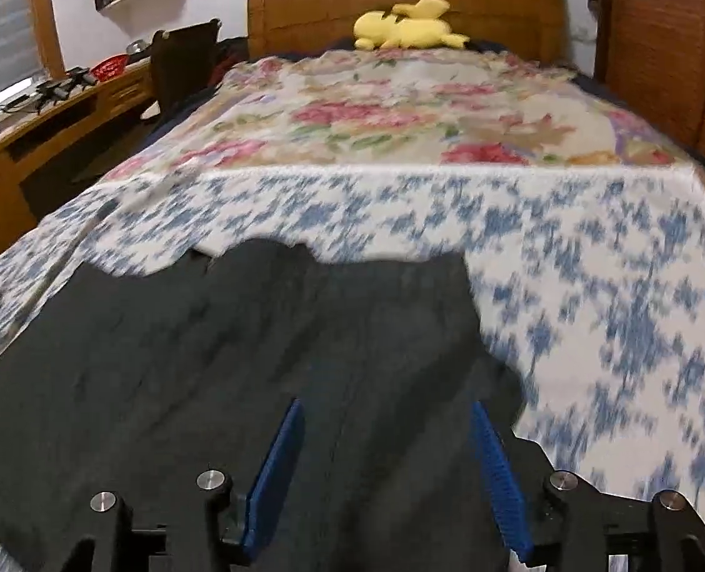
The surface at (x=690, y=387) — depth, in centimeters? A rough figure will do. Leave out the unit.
19
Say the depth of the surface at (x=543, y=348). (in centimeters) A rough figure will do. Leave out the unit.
26
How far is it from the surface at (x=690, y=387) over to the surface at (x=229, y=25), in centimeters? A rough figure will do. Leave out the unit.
213
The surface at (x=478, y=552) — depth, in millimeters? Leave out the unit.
151
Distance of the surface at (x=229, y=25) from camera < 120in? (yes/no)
yes
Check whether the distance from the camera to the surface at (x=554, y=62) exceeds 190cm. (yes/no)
no
